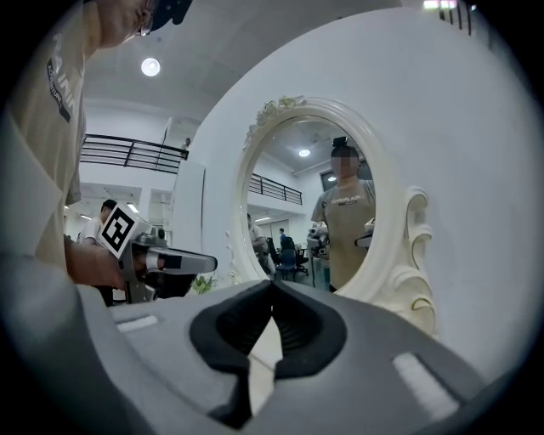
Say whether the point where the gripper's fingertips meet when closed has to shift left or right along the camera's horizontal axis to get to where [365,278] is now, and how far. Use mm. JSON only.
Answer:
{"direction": "right", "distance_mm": 189}

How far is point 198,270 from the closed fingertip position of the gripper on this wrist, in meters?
0.126

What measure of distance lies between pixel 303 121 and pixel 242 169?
12.00 inches

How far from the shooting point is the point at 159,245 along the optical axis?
0.187 meters

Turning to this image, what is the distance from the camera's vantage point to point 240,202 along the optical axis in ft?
1.788

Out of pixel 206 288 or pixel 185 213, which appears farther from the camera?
pixel 185 213

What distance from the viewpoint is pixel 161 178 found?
9.358 feet

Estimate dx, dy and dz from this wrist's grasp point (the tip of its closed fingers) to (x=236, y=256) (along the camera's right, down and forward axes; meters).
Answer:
(-0.145, 0.114, 0.416)

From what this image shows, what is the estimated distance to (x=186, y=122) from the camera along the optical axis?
2.852 meters

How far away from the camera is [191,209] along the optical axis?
1.097m

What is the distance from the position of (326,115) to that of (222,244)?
783mm

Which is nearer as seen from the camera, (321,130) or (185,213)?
(321,130)

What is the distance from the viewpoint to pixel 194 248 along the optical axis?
1051mm

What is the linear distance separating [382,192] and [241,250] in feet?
1.616

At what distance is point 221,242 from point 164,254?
641 mm

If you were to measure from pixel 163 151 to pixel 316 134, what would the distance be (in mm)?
4598

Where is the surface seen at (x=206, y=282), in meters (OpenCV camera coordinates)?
(-0.313, 0.313, 0.535)

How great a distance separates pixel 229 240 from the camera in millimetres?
564

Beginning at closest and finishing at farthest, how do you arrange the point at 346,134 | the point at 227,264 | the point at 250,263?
the point at 346,134
the point at 250,263
the point at 227,264

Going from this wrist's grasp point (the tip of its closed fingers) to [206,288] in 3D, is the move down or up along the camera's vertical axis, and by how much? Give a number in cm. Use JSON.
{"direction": "down", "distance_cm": 28.8}

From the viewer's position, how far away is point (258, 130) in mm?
454

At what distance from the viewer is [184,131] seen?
3.016 m

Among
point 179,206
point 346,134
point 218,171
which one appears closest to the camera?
point 346,134

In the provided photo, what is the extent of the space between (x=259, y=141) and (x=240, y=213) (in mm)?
311

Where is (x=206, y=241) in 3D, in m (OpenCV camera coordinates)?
(-0.551, 0.208, 1.001)

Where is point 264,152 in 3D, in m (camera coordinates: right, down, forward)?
(-0.031, -0.260, 0.485)
